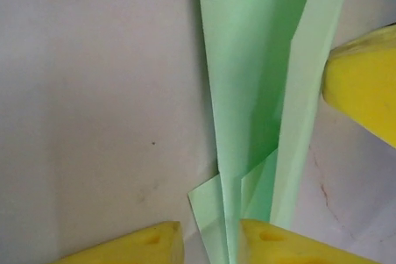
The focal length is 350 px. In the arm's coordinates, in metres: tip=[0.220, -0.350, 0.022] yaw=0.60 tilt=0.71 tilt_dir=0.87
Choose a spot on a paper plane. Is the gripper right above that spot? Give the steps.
Paper plane: at (250, 30)
Where the gripper would land: (197, 228)
Error right in the picture ≈ 0.017 m
Error up in the picture ≈ 0.054 m
Picture right, in the arm's axes = (cos(yaw), sin(yaw)) = (cos(0.60), sin(0.60)) = (0.825, 0.565)
Picture up, in the arm's axes = (-sin(yaw), cos(yaw)) = (-0.565, 0.825)
Move = error right · picture right + error up · picture up = 0.017 · (0.825, 0.565) + 0.054 · (-0.565, 0.825) = (-0.016, 0.054) m
New position = tip + move = (0.220, -0.350) + (-0.016, 0.054) = (0.204, -0.296) m
Distance to move = √((-0.016)² + 0.054²) = 0.056 m
Lined up (within 0.02 m)? 0.056 ≥ 0.02, so no
